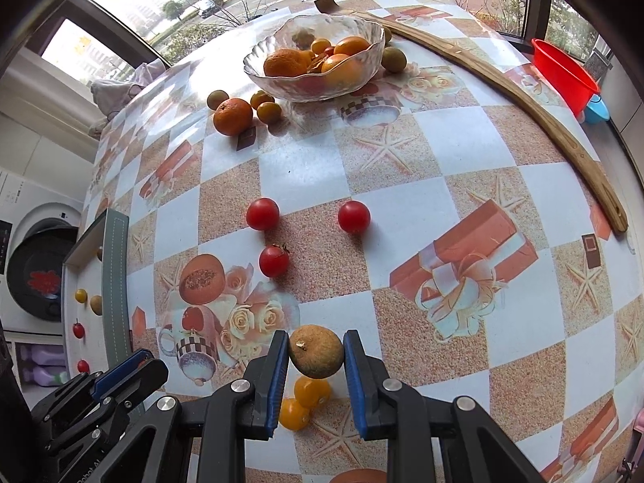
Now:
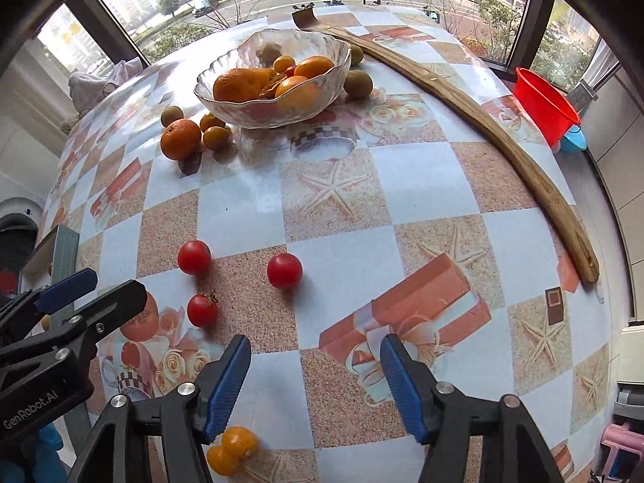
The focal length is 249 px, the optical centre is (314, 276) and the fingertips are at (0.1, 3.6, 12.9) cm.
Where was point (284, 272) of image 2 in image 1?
[355, 217]
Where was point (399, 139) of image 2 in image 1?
[437, 105]
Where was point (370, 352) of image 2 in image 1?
[436, 288]
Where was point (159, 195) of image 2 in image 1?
[217, 167]
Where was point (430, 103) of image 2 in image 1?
[459, 74]
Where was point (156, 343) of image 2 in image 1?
[221, 302]
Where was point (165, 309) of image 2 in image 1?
[231, 268]
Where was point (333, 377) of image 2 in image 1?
[405, 314]
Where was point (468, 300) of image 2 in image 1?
[516, 241]
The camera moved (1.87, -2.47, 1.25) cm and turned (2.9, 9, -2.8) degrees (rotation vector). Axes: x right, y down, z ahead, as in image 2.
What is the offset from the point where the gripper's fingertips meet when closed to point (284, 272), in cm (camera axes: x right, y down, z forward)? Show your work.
In image 1: (355, 217)
Lens distortion: small
Corrected for the turn = (355, 217) rotated by (-2.9, -9, 2.8) degrees = (318, 232)
Disparity in y = 232 - 272 = -40 px
Pixels from centre = 232 - 276 = -44 px
Depth = (focal length × move down - pixels from centre × move ahead) / disparity = (249 × (-2.47) - (-44) × 1.25) / (-40) = (-615.03 - (-55)) / (-40) = -560.03 / (-40) = 14.0 cm
Right of the camera = (x - centre x) × depth / focal length = (284 - 314) × 14.0 / 249 = -1.7 cm
Down from the camera = (y - centre y) × depth / focal length = (272 - 276) × 14.0 / 249 = -0.2 cm
From the fingertips = (right, down, depth) - fingertips = (-1.7, -0.2, 14.0) - (0.1, 3.6, 12.9) = (-1.8, -3.8, 1.1) cm
Between the fingers? no
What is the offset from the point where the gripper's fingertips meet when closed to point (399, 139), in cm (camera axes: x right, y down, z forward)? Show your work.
In image 1: (437, 105)
Lens distortion: too large to triangulate
Estimated depth ≈ 15.8 cm
Right of the camera ≈ 6.3 cm
Down from the camera ≈ -10.2 cm
From the fingertips = (right, down, depth) - fingertips = (6.3, -10.2, 15.8) - (0.1, 3.6, 12.9) = (6.2, -13.8, 2.9) cm
Between the fingers? no
